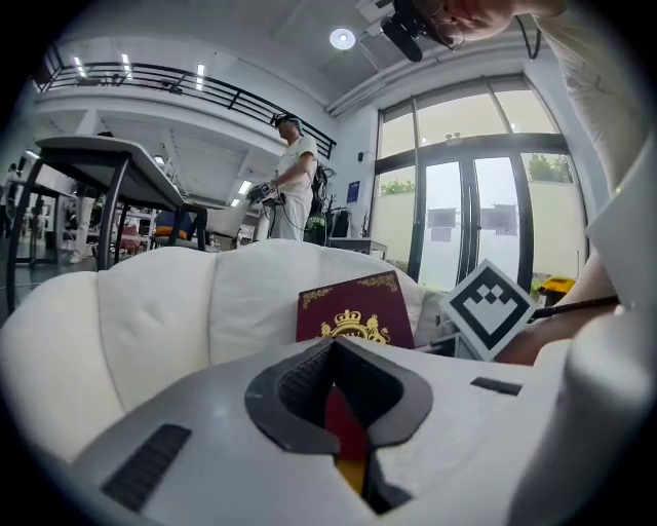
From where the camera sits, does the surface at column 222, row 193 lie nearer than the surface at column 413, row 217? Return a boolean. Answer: false
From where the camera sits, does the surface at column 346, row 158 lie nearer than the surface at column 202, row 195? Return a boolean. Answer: true
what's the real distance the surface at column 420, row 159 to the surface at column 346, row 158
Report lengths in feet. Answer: A string stretched from the surface at column 420, row 159 to the surface at column 346, row 158 would measure 5.8 feet.
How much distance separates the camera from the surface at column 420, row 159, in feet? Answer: From where the picture was taken, the surface at column 420, row 159 is about 7.5 feet away.
